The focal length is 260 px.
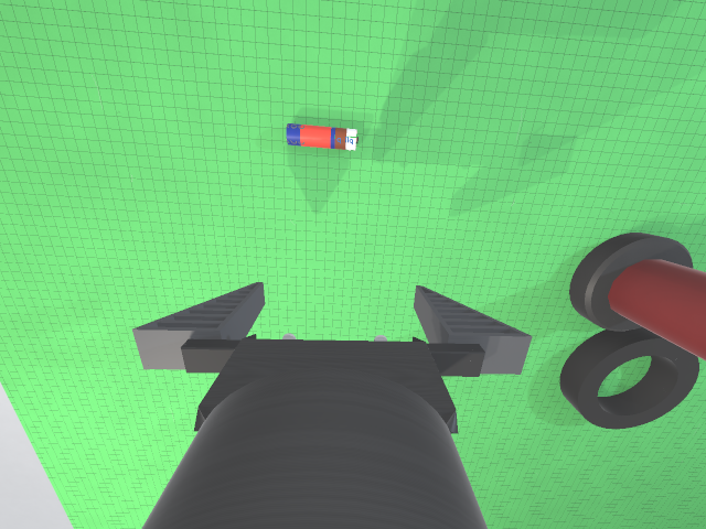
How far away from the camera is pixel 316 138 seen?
0.185 m

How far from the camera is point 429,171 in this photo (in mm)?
208

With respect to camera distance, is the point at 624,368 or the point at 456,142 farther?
the point at 624,368

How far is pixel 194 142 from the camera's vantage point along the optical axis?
0.648 ft

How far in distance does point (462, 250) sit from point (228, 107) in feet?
0.712

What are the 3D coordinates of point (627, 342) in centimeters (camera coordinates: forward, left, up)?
(24.3, -25.4, -7.2)

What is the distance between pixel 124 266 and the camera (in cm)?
23.0

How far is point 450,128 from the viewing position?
19.8cm

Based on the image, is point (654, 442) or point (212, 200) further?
point (654, 442)

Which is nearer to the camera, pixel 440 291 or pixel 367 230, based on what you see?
pixel 367 230

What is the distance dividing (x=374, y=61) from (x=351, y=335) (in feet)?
0.742

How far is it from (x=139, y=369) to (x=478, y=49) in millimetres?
408

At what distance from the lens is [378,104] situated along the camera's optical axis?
0.628ft

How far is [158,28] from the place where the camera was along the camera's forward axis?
6.84 inches

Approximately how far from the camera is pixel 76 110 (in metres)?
0.189

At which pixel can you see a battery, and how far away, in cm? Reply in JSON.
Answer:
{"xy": [321, 137], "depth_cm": 18.5}

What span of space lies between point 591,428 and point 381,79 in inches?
17.19

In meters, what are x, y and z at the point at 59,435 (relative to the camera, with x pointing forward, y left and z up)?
(0.297, 0.333, -0.194)
